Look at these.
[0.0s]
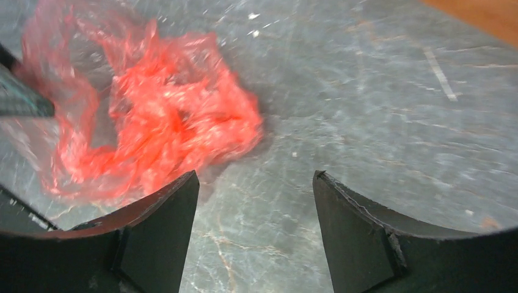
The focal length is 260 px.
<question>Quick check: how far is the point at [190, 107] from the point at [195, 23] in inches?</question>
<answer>5.4 inches or so.</answer>
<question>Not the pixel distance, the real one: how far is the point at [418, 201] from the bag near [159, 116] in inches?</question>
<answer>Close to 11.3 inches.</answer>
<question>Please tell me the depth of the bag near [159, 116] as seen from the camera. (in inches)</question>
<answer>It's 10.7 inches away.</answer>
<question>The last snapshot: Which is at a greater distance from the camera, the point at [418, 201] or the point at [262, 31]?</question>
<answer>I'd go with the point at [262, 31].</answer>
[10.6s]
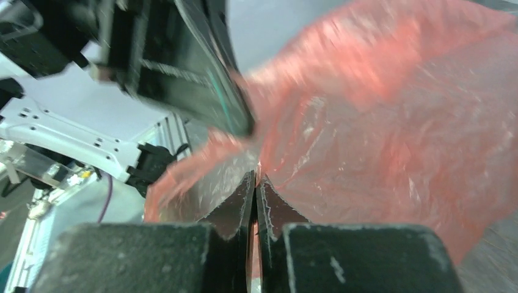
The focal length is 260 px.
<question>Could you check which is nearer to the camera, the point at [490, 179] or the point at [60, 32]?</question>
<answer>Pretty sure it's the point at [60, 32].</answer>
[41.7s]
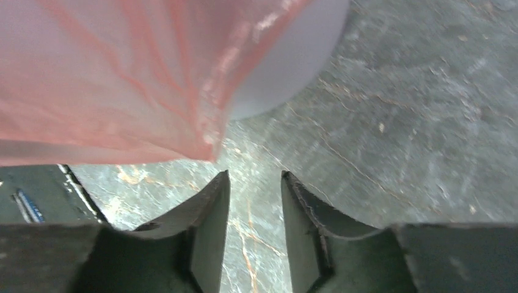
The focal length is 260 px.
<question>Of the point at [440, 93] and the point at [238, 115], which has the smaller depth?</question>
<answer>Going with the point at [440, 93].</answer>
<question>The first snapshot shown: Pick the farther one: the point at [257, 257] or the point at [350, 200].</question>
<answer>The point at [257, 257], by depth.</answer>
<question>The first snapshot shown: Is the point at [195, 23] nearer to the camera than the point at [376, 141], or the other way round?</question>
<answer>the point at [376, 141]</answer>
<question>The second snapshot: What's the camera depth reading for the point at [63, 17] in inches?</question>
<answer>That's 8.9 inches.</answer>
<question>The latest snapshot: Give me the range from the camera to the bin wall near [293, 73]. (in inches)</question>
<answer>Roughly 8.1 inches.</answer>
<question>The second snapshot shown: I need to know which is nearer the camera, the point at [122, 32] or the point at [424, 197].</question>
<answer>The point at [122, 32], by the look of it.</answer>
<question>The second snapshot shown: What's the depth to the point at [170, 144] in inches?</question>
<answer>Roughly 28.0 inches.</answer>
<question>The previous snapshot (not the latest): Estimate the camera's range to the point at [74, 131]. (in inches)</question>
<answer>17.0 inches or so.</answer>
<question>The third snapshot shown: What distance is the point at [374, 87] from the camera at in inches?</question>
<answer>Around 7.3 inches.</answer>
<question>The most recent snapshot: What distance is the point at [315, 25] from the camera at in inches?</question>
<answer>The point at [315, 25] sits about 8.0 inches away.</answer>
